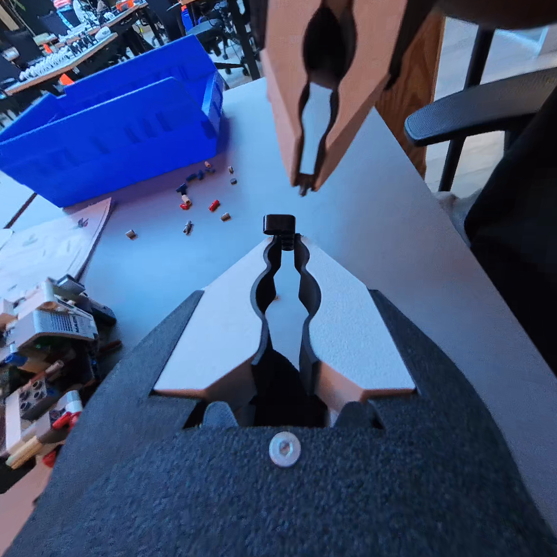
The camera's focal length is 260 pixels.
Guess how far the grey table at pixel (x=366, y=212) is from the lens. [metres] 0.228
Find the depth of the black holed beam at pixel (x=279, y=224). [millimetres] 119
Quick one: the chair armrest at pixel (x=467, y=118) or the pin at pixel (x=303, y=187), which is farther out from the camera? chair armrest
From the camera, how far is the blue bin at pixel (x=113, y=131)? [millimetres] 325
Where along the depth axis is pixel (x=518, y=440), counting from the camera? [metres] 0.121
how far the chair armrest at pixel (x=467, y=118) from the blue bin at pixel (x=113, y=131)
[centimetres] 44.8
